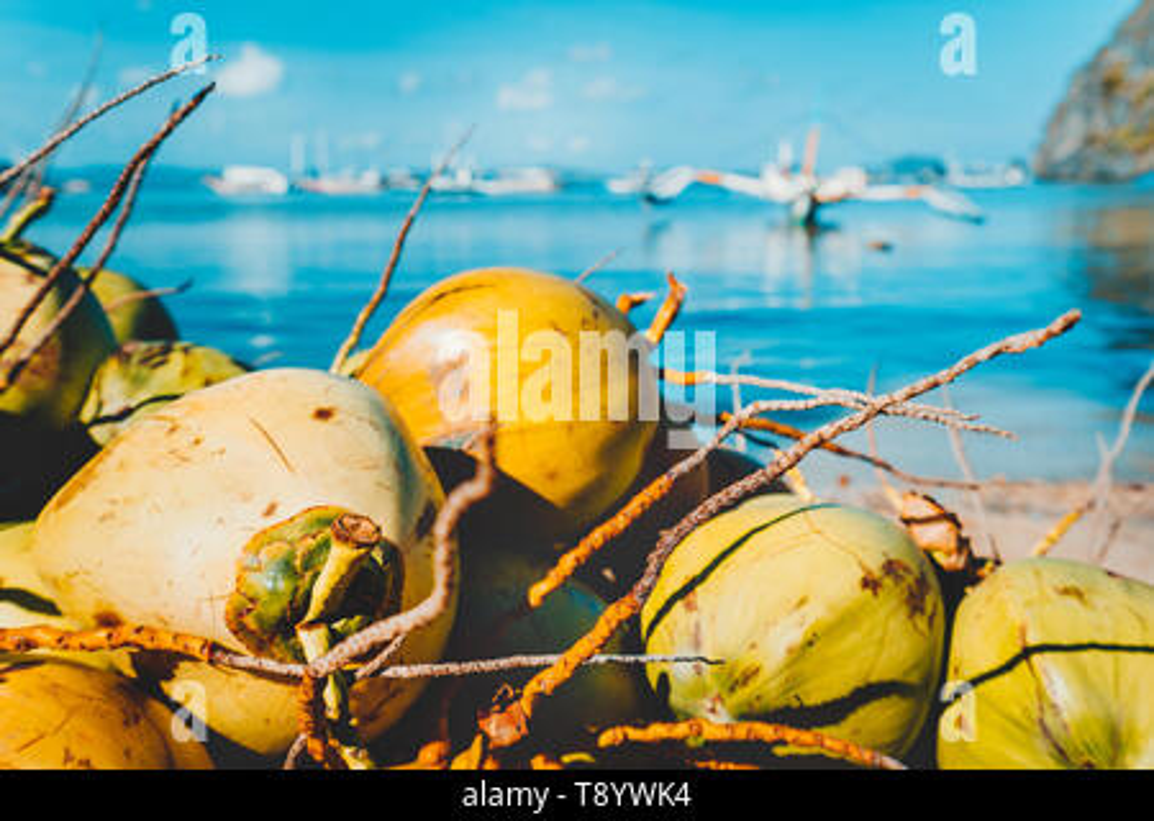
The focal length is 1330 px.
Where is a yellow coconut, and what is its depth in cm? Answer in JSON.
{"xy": [244, 540], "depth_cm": 67.6}
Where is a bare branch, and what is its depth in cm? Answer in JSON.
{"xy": [391, 262], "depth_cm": 87.0}
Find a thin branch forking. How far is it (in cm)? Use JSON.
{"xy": [714, 506], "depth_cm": 69.6}
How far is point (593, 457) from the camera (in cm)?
86.0
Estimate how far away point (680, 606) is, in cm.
80.8
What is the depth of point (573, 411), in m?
0.848
